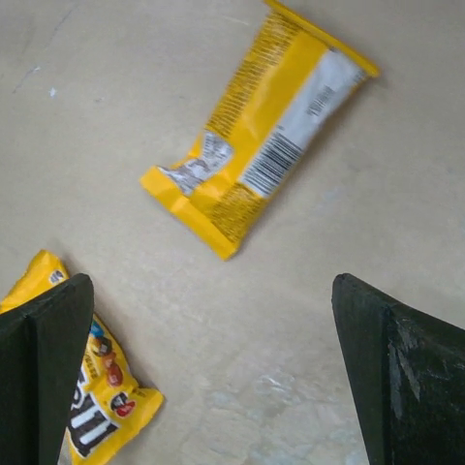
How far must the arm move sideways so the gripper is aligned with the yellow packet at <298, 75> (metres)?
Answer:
0.040 metres to the right
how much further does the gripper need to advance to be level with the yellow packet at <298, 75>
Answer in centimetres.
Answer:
10.3 centimetres
